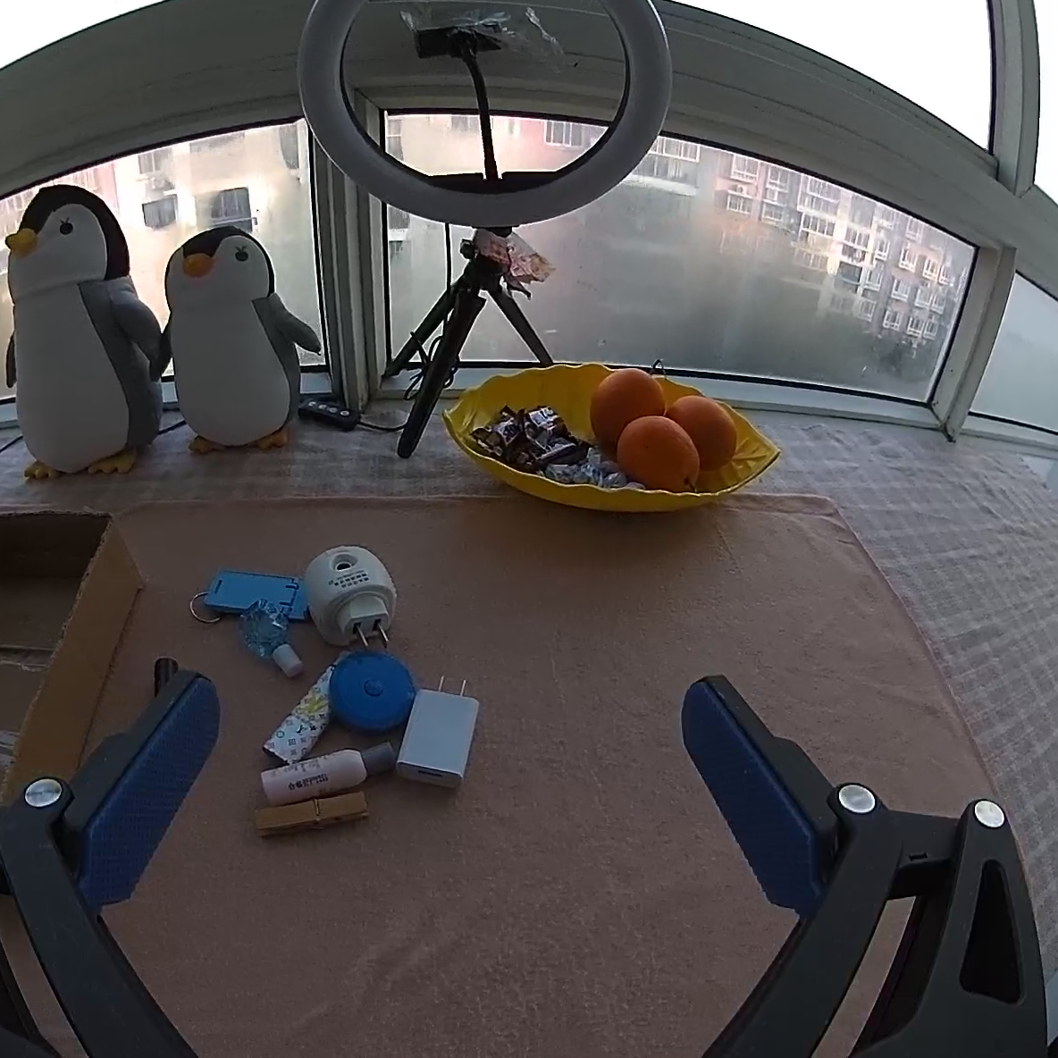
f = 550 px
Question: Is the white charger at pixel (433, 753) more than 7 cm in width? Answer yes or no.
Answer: No.

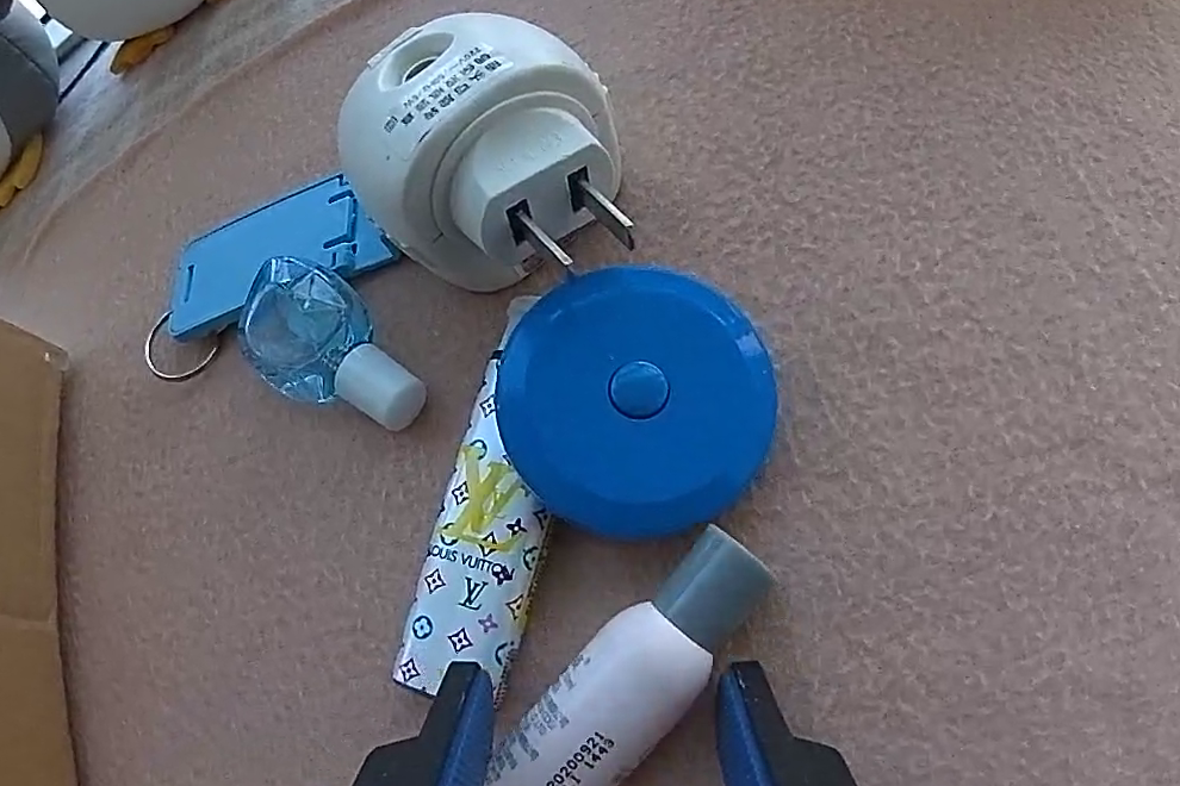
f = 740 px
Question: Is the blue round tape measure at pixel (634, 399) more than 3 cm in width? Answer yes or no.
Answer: Yes.

